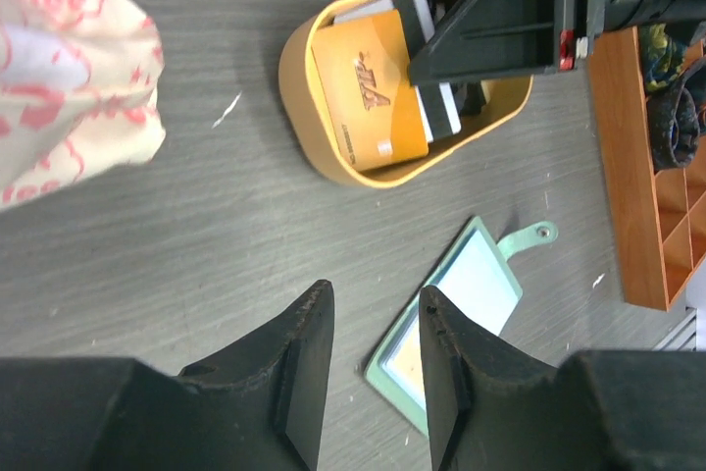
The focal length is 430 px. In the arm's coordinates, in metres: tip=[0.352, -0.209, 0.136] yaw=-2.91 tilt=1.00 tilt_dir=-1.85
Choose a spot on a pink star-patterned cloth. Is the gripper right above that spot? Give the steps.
Pink star-patterned cloth: pixel (65, 64)
Going straight down, the gripper lands at: (251, 261)
Gap right in the image ≈ -0.086 m
Gap up in the image ≈ 0.072 m
Image right, in the arm's axes = (cos(yaw), sin(yaw)) = (cos(-2.91), sin(-2.91)) = (-0.973, -0.230)
Image up, in the arm's axes = (-sin(yaw), cos(yaw)) = (0.230, -0.973)
Move = gap right × image right + gap up × image up = -0.086 × (-0.973, -0.230) + 0.072 × (0.230, -0.973) = (0.100, -0.050) m
Target = tip + move = (0.352, -0.209) + (0.100, -0.050) = (0.452, -0.259) m
Distance to move = √(0.100² + (-0.050)²) = 0.112 m
Lined up (within 0.02 m)? 0.112 ≥ 0.02, so no
